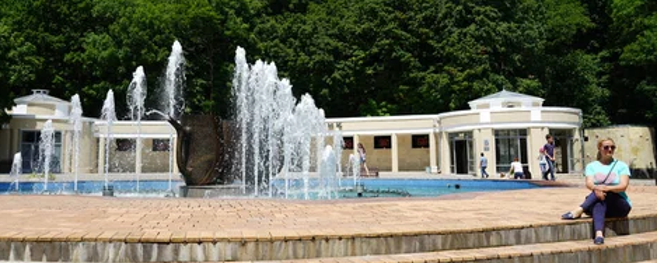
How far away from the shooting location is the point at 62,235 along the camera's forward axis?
5.55m

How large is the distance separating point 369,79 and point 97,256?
3804 centimetres

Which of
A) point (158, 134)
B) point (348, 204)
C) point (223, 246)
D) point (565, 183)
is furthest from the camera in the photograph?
point (158, 134)

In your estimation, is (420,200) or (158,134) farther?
(158,134)

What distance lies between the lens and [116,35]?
40386 mm

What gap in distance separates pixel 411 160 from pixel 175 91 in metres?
16.5

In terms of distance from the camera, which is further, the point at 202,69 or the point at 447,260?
the point at 202,69

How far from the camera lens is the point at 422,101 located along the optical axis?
4120 centimetres

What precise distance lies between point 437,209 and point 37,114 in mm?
32041

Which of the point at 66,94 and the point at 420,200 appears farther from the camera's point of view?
the point at 66,94

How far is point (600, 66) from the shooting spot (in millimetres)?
44260

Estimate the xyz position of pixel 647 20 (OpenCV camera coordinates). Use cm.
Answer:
(1821, -637, 3546)

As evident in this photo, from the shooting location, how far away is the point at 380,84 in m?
43.1

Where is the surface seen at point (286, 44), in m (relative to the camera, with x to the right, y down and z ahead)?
(-3.12, -6.47, 44.26)

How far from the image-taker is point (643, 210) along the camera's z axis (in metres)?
8.43

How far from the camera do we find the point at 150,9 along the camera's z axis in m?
40.2

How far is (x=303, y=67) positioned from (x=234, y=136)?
26.4m

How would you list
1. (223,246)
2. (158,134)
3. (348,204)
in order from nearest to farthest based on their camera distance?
1. (223,246)
2. (348,204)
3. (158,134)

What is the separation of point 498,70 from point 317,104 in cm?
1249

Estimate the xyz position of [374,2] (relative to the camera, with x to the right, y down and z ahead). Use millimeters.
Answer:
(3228, -9110, 42438)

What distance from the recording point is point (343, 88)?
42.3 m

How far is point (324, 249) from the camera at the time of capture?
19.0ft

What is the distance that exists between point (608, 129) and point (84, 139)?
31.5 m
